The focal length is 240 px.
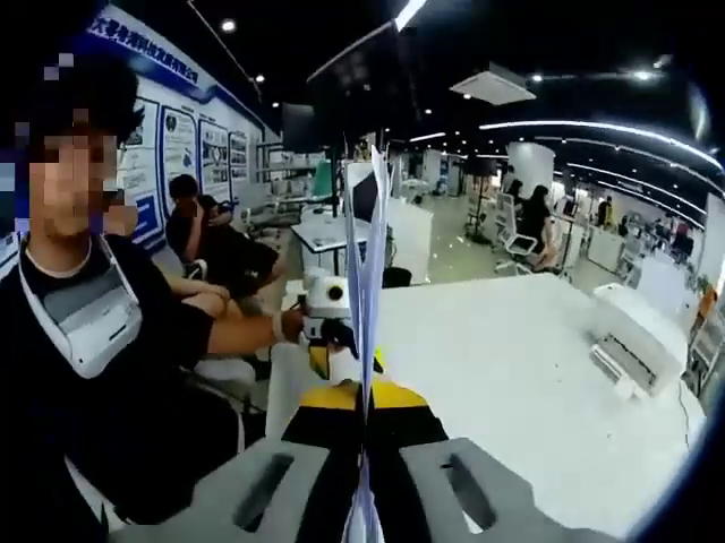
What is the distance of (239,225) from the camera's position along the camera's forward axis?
10.279ft

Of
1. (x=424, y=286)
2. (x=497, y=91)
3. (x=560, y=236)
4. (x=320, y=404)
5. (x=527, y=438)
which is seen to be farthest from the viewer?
(x=560, y=236)

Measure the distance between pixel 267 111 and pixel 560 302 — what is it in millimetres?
5930

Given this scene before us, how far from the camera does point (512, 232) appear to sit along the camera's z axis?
260.3 cm

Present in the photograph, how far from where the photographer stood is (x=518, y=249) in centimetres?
253.1

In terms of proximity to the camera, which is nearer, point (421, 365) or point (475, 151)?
point (421, 365)

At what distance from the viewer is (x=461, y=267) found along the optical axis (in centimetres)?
309.9

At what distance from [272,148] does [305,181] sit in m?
1.438

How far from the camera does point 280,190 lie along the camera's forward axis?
4.579 m

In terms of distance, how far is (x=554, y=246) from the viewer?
262.5cm

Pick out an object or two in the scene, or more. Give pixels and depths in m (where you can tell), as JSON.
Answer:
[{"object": "black shirt", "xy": [105, 376]}, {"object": "white table", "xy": [510, 362], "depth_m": 0.442}, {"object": "white printer", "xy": [634, 334]}]

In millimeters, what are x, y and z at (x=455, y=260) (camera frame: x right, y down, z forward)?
(1361, -204, 3322)

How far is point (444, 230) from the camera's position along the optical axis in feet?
16.059

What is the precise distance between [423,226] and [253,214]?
8.801 ft

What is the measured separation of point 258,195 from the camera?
403.7 cm

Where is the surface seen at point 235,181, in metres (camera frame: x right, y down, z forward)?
(-2.041, -1.487, 3.209)

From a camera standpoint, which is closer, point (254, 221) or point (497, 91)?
point (497, 91)

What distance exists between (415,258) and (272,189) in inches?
144.24
